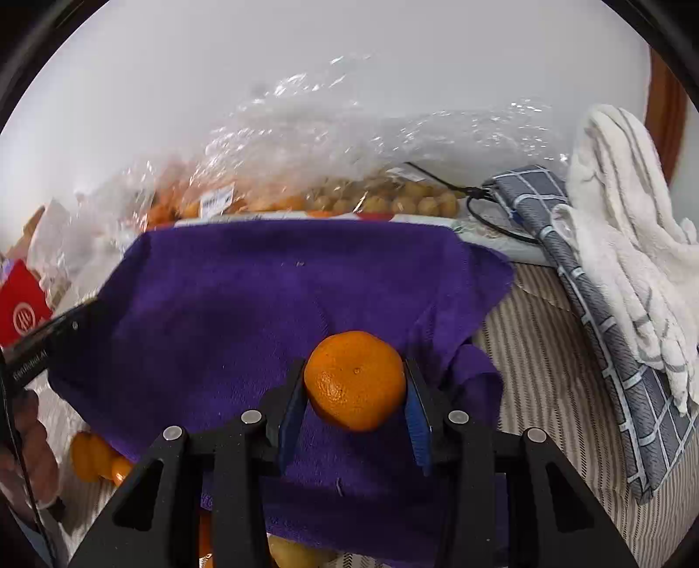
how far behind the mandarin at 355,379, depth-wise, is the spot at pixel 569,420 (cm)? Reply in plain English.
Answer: The distance from the camera to the spot at pixel 569,420 minus the distance to the mandarin at 355,379 comes out to 2.4 cm.
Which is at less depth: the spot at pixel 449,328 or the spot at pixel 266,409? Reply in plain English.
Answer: Out of the spot at pixel 449,328 and the spot at pixel 266,409, closest to the camera is the spot at pixel 266,409.
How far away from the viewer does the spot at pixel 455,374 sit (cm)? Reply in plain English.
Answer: The range from the camera to the spot at pixel 455,374 is 12.3 cm.
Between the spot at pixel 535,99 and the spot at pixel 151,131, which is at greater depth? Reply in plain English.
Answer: Seen from the camera, of the spot at pixel 535,99 and the spot at pixel 151,131 the further one is the spot at pixel 151,131.
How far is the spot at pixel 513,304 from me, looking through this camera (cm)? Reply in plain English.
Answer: The z-distance from the camera to the spot at pixel 513,304 is 18.7 cm.
